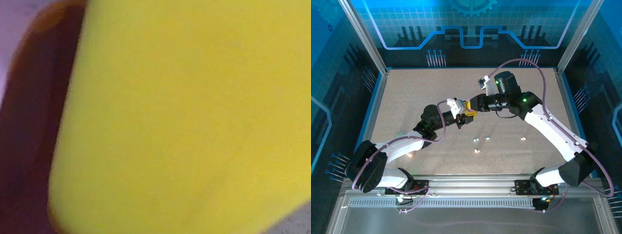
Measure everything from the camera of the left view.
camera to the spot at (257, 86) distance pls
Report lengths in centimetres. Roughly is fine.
3 cm.
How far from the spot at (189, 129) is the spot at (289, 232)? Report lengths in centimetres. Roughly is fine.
49 cm.
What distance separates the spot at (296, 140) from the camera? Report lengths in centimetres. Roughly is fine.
3 cm.
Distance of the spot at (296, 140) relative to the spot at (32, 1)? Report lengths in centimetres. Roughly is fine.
4 cm.
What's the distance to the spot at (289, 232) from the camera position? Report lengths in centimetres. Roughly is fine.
49 cm.
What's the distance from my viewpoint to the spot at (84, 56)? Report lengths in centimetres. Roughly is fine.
4 cm.
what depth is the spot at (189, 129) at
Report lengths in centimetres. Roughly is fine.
4 cm.
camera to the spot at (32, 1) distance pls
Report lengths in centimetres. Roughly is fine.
6 cm.
